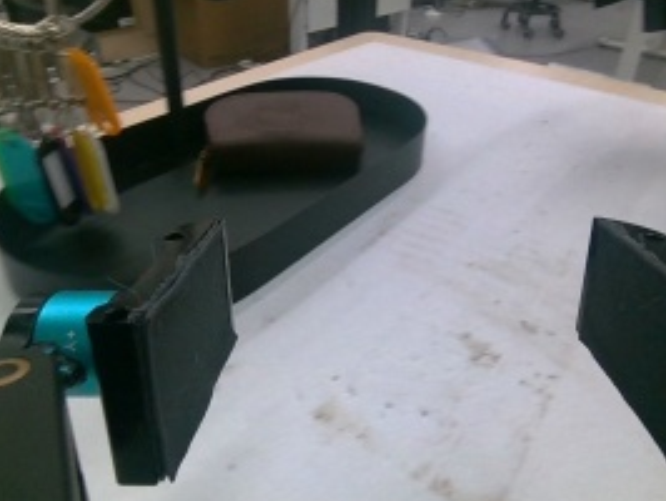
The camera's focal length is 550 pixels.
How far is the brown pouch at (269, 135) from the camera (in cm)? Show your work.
True size ≈ 10.3 cm
Endpoints: (207, 141), (362, 127)
Apparent size = sqrt((362 - 207)^2 + (141 - 127)^2) = 156 px
Distance from the camera = focal length * true size / apparent size = 550 * 10.3 / 156 = 36.3 cm
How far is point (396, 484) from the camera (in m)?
0.19
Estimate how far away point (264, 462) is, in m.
0.19
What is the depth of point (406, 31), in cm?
282.8
